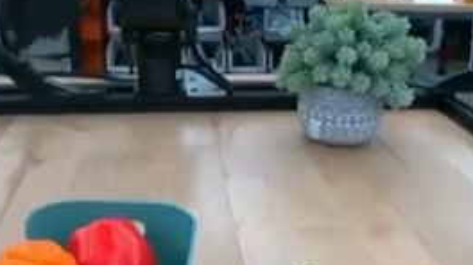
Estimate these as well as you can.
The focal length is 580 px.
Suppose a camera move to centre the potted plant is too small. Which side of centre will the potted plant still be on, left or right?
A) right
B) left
A
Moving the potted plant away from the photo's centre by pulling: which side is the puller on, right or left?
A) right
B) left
A
